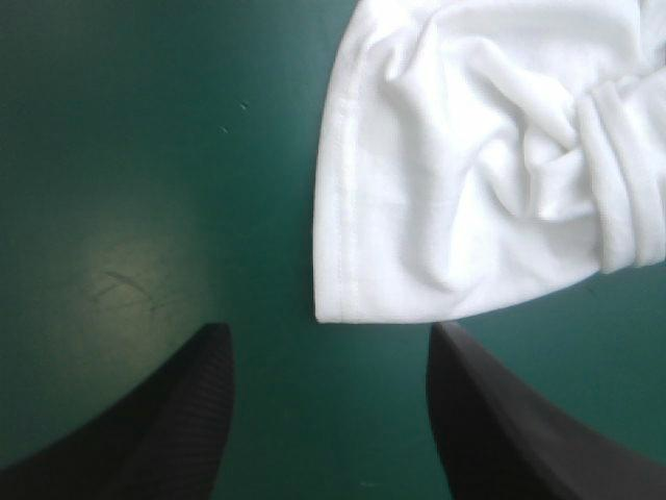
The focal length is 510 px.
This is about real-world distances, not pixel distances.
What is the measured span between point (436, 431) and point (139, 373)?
0.175 meters

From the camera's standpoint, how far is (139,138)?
238mm

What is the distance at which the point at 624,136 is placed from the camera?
20.5 centimetres

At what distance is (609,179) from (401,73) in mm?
91

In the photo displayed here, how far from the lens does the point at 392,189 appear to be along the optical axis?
217 mm

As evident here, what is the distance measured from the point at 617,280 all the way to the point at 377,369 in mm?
117

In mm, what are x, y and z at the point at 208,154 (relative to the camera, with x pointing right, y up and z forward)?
(-56, 32, 238)

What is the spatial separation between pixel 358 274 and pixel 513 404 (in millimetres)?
148

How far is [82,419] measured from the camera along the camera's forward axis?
9.66 inches

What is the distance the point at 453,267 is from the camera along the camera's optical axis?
0.220m

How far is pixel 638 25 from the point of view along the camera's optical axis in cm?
22.4

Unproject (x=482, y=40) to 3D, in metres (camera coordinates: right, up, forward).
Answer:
(0.064, 0.077, 0.216)

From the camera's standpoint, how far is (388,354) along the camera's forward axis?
0.241 m

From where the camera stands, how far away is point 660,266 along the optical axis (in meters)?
0.237

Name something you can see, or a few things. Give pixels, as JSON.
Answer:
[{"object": "T-shirt", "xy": [468, 177]}]
